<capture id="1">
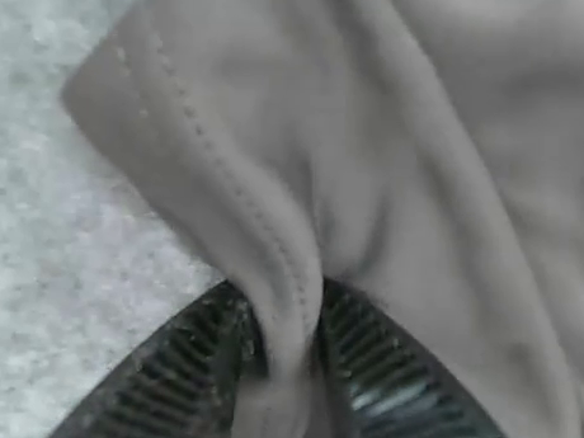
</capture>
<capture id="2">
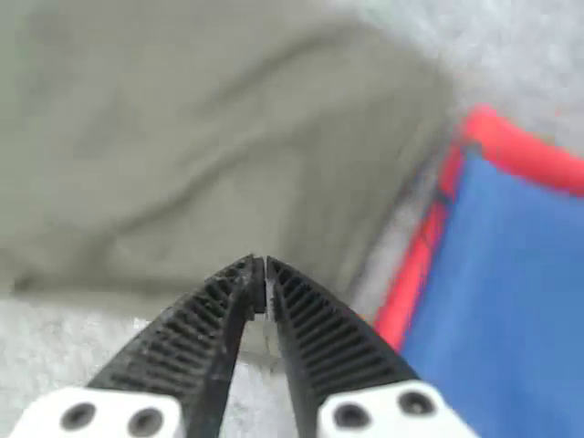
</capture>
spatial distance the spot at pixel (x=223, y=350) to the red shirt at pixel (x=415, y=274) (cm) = 11.0
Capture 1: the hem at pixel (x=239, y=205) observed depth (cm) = 10.2
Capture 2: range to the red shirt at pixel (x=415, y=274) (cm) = 18.2
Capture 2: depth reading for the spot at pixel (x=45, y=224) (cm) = 17.6
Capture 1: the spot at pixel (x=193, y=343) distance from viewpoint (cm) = 10.4
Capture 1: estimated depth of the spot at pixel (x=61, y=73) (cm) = 9.8
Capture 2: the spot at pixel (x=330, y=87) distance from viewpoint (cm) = 17.6
